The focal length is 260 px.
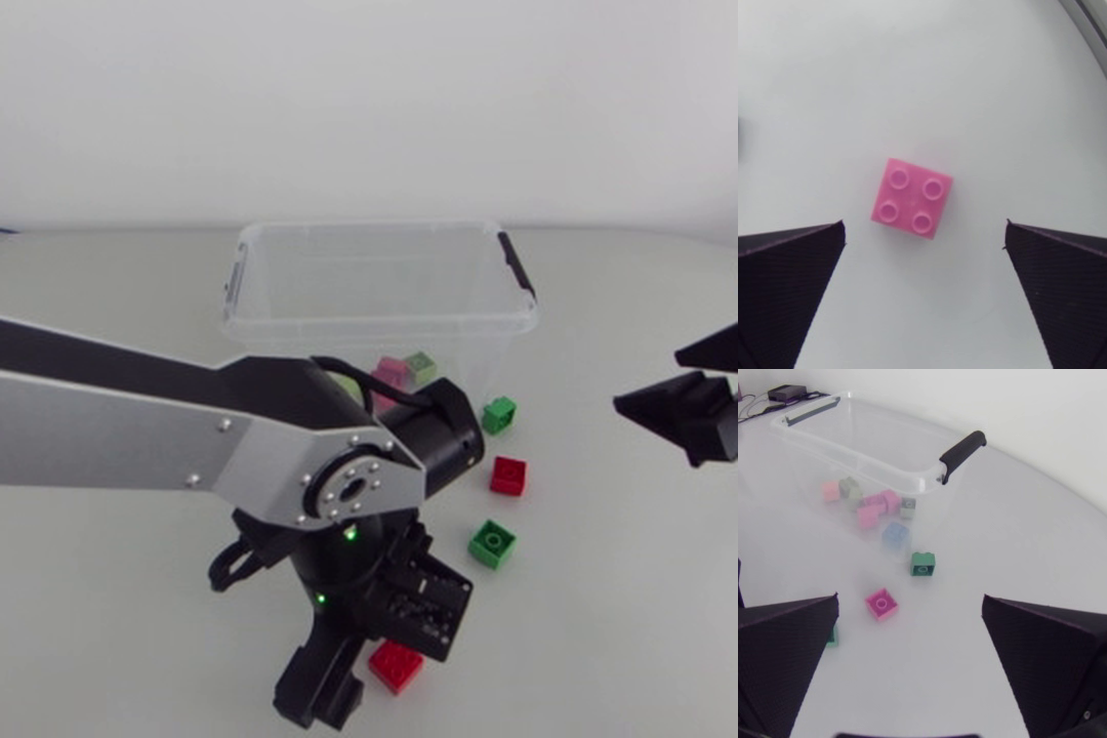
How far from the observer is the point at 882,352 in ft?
0.484

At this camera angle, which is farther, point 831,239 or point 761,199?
point 761,199

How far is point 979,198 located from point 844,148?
0.078 metres

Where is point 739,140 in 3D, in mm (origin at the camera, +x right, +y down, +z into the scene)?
(-120, -26, 138)

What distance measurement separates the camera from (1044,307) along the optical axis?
7.4 cm

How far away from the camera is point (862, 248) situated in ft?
0.464

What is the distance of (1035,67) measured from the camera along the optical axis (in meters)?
0.130

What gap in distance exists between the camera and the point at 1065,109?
0.431 feet

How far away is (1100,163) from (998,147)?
0.070 meters

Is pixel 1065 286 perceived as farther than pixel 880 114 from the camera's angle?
No

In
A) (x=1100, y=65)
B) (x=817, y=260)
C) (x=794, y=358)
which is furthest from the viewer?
(x=1100, y=65)

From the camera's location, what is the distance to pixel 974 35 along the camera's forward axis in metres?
0.129

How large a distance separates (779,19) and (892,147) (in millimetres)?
122

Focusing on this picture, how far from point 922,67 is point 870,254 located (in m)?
0.109

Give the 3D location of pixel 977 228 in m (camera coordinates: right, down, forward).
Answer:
(0.030, 0.024, 0.139)

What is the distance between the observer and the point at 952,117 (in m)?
0.134

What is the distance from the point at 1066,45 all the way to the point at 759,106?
0.653ft

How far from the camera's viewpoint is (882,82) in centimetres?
13.3

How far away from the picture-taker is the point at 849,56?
132 mm

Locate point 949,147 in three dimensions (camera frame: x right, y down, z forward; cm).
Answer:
(1.4, -2.0, 13.5)

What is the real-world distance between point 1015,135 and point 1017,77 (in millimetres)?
34

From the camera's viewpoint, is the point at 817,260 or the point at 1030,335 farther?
the point at 1030,335

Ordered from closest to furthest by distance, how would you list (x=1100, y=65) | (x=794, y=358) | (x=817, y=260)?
(x=794, y=358) → (x=817, y=260) → (x=1100, y=65)
